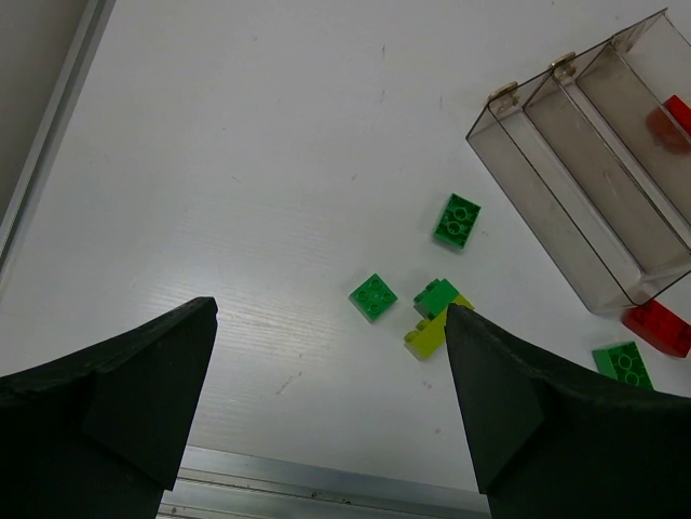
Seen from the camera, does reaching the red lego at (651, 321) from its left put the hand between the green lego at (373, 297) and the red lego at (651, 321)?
yes
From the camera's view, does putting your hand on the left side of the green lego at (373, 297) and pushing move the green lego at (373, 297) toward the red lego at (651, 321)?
yes
